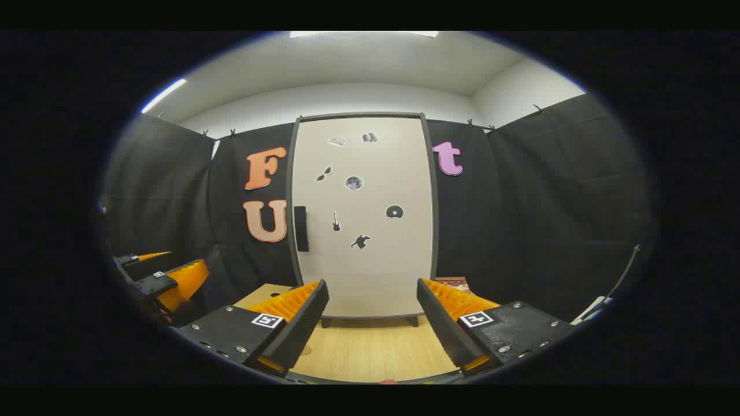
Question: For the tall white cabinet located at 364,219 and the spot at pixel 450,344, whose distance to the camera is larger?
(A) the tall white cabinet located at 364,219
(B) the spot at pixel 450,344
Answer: A

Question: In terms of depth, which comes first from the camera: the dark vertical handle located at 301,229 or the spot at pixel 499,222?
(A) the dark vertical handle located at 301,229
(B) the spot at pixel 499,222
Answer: A

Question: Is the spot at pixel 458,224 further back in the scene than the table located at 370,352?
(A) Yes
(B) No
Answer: A

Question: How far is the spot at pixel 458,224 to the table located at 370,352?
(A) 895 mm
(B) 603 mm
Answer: A

